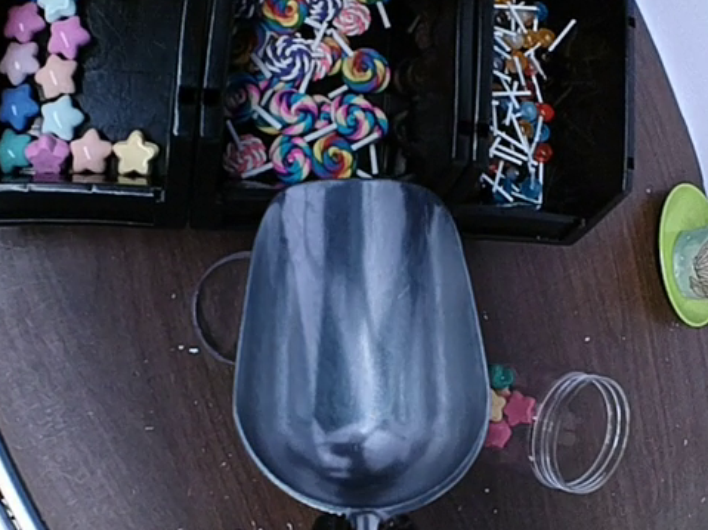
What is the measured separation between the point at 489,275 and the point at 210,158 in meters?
0.225

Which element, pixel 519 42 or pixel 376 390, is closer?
pixel 376 390

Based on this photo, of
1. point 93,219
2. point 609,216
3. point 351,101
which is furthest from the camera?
point 609,216

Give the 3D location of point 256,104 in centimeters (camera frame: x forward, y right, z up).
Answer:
(24.2, -4.9, 8.2)

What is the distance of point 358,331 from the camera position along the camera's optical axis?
0.123m

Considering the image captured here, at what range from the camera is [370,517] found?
0.084 m

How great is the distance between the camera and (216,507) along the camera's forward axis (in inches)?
10.36

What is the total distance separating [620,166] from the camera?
10.68 inches

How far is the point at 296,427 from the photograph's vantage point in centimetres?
10.6

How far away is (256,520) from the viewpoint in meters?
0.271

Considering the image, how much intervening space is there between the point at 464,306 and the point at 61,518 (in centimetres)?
25.6

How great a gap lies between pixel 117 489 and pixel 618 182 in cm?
34.5

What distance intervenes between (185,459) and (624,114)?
1.081 ft

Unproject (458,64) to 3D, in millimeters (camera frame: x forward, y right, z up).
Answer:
(216, 48, 93)

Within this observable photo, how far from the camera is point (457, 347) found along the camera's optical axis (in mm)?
121

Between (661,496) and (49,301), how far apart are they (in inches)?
22.67

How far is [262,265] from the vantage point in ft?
0.428

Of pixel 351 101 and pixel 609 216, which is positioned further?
pixel 609 216

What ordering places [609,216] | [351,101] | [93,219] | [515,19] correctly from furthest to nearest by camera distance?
[609,216] > [515,19] > [351,101] > [93,219]

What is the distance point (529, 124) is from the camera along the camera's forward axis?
310mm

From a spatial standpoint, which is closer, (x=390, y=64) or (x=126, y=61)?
(x=126, y=61)

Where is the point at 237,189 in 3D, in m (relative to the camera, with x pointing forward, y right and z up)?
(0.230, -0.055, 0.035)

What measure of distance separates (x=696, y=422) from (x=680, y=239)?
0.214 meters
